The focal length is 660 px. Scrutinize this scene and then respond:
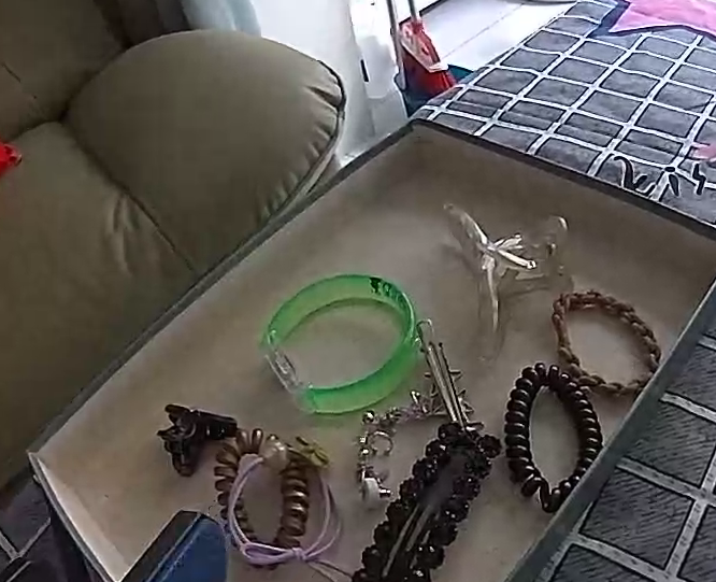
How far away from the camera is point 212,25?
3.141 ft

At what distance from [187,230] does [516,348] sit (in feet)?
1.303

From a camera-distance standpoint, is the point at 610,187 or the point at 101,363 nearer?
the point at 610,187

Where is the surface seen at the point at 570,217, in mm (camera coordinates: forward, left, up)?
(337, -112, 40)

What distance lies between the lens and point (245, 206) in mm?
620

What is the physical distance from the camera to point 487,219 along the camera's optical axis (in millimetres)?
362

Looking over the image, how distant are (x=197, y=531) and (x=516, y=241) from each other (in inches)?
9.46

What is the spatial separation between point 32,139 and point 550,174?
799 millimetres

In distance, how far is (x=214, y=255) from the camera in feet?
2.048

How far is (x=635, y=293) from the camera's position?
0.302 metres

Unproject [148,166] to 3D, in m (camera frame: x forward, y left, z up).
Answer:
(0.637, 0.214, 0.124)

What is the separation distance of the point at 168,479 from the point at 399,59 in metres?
1.269

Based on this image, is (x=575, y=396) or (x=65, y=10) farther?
(x=65, y=10)

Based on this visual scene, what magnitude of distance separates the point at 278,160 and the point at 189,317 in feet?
1.057

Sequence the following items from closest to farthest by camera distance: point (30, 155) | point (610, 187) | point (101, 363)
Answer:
point (610, 187) < point (101, 363) < point (30, 155)

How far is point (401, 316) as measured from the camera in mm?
327

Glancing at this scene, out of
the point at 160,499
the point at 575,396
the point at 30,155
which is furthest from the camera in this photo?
the point at 30,155

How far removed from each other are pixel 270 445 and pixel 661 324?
7.32 inches

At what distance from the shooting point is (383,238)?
1.215 feet

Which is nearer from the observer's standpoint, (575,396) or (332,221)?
(575,396)

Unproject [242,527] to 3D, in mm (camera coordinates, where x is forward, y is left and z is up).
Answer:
(257, 50, -95)

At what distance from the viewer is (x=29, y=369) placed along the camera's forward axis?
565 millimetres

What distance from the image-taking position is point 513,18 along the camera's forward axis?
1807 mm
